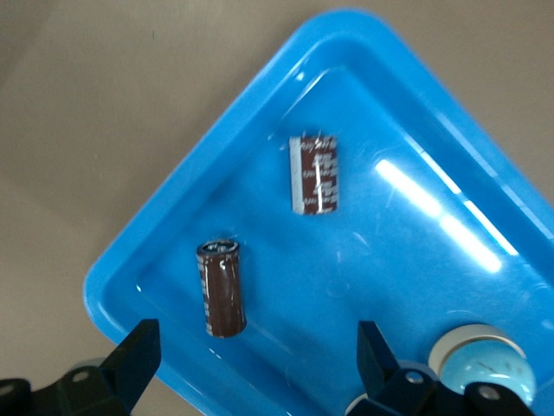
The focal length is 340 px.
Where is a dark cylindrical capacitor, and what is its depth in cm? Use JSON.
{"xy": [218, 256], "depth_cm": 21.5}
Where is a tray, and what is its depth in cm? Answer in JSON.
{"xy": [435, 244], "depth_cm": 23.3}
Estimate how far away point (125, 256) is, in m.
0.215
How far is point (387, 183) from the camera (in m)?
0.224
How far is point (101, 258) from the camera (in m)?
0.216
